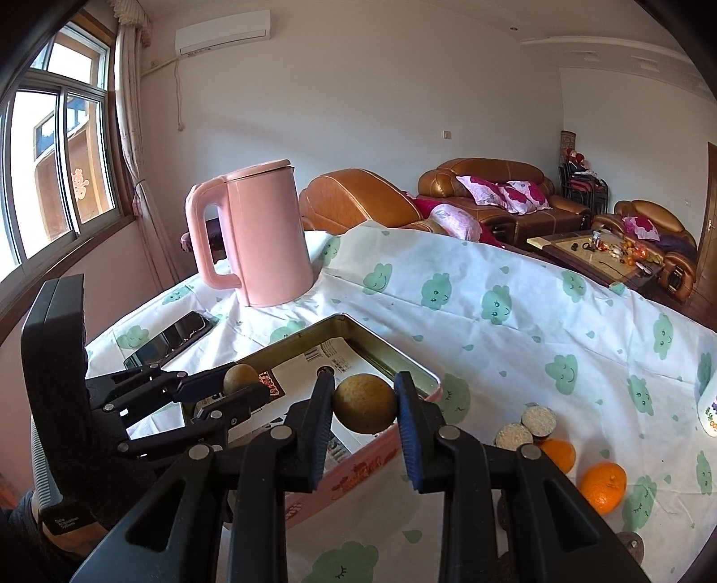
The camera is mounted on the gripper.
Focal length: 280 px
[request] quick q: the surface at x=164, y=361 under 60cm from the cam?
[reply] Yes.
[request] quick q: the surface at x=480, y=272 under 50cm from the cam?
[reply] Yes.
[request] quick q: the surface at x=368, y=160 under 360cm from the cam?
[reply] Yes.
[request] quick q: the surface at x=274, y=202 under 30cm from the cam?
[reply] No.
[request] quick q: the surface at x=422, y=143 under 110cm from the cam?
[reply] No.
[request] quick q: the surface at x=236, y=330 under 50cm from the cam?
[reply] Yes.
